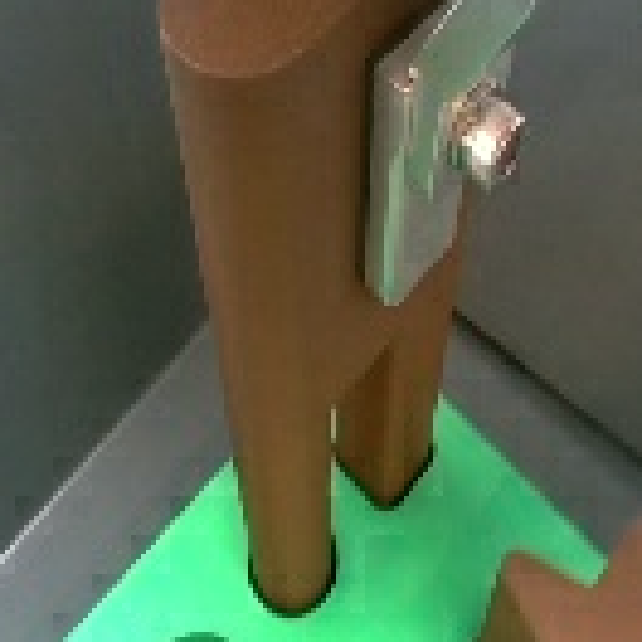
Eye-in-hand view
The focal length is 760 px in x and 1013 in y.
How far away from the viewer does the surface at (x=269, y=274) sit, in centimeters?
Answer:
~12 cm.
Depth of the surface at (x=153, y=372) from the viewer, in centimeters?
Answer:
~32 cm.
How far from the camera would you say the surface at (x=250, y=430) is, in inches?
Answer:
~6 in.
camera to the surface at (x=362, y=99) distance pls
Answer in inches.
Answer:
~4 in.
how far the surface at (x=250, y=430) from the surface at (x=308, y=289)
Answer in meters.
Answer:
~0.04 m.
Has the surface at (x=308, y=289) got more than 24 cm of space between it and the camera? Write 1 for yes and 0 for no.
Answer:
0
